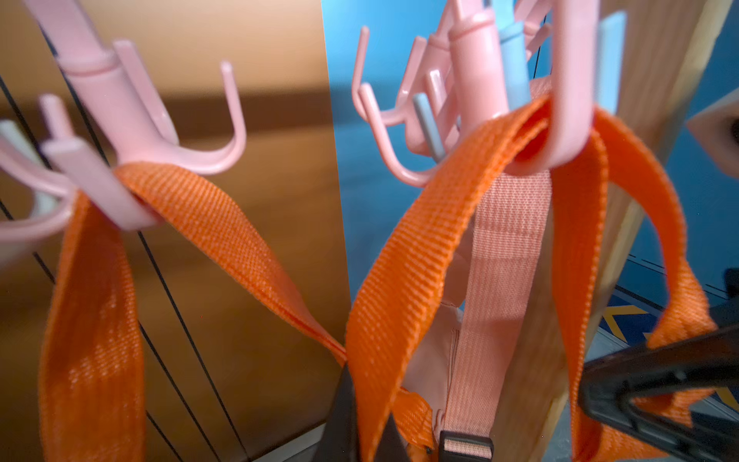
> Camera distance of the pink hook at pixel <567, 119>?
~5.9 centimeters
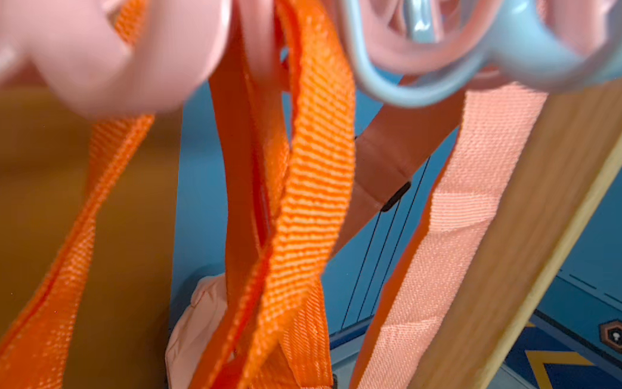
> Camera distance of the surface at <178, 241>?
~36.0 centimeters
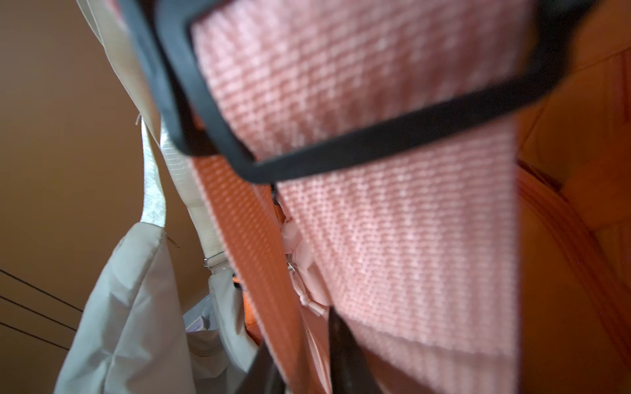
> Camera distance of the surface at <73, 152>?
~34.3 centimeters
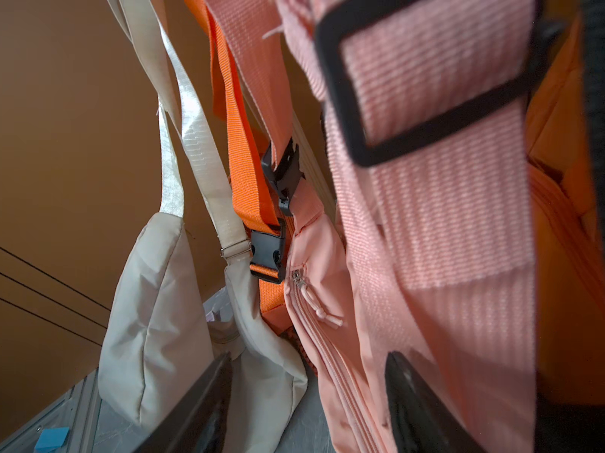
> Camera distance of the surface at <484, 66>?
~4.8 centimeters
